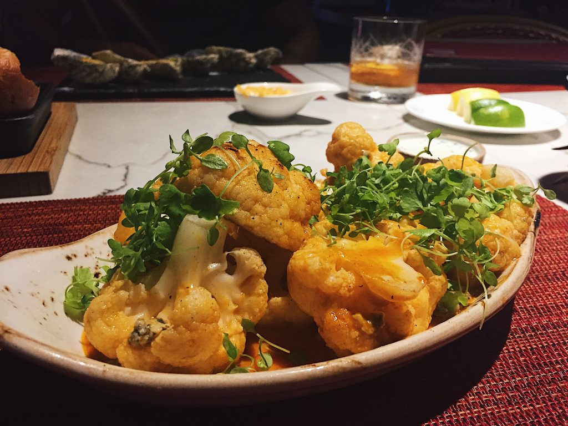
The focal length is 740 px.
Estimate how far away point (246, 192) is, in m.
0.428
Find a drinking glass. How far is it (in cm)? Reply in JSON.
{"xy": [385, 58], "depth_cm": 85.6}
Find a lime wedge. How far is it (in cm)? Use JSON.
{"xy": [499, 116], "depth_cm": 73.7}
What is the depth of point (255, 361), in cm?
43.1
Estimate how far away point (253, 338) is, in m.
0.443
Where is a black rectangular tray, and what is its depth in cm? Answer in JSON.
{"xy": [166, 87], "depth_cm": 87.1}
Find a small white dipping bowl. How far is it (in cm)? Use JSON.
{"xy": [282, 100], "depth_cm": 76.1}
